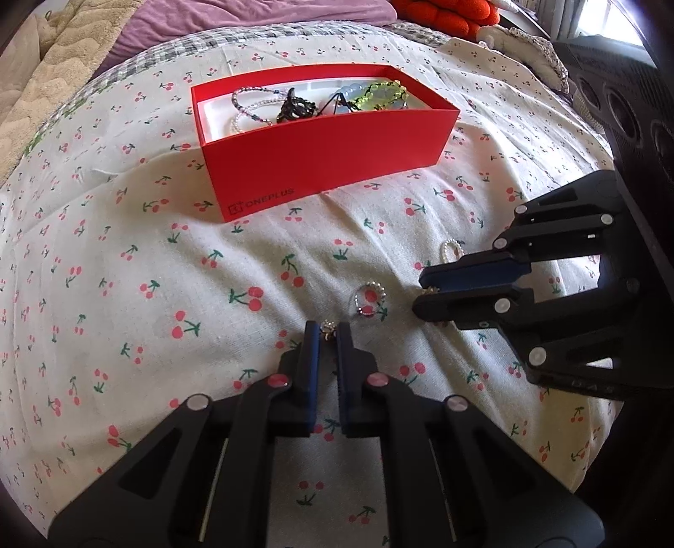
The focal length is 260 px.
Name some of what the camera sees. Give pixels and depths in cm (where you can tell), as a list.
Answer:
- small sparkly earring [327, 326]: 12.1 cm
- pearl ring [450, 249]
- orange cushion [446, 16]
- silver beaded ring [370, 298]

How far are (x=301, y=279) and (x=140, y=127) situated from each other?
8.25 inches

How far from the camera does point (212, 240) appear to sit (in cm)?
13.6

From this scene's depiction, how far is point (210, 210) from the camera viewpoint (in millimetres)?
151

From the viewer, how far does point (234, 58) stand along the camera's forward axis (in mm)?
238

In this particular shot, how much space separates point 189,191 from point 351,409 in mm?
163

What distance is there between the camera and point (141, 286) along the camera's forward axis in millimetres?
115

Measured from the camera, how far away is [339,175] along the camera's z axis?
159mm

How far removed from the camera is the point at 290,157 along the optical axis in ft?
0.425

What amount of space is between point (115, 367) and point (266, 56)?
0.366 metres

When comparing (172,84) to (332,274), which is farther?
(172,84)

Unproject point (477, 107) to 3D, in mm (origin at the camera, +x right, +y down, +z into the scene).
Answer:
(217, -227, 275)

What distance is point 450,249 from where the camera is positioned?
153 mm

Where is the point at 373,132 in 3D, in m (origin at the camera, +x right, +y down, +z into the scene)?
(0.028, -0.080, 0.139)

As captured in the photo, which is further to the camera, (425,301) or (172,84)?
(172,84)

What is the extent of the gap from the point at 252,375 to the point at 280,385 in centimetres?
3.6

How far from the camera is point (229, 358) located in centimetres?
10.8

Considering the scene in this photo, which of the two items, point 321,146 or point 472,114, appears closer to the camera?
point 321,146
